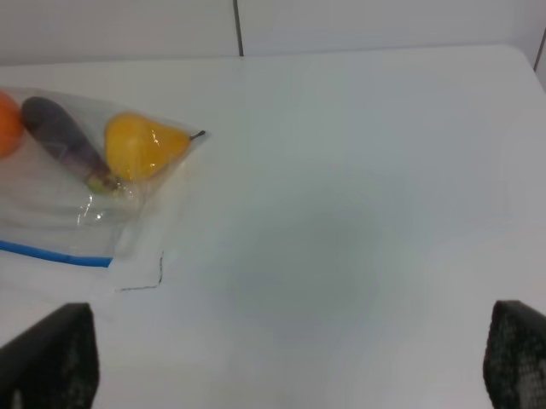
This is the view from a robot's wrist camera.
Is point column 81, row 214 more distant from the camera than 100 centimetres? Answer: no
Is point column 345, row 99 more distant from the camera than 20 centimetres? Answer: yes
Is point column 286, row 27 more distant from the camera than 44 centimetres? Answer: yes
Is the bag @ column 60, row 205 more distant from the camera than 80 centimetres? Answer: no
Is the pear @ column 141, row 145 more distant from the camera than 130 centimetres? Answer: no
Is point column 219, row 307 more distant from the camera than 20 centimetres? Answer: yes
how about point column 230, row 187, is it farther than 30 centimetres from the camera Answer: yes
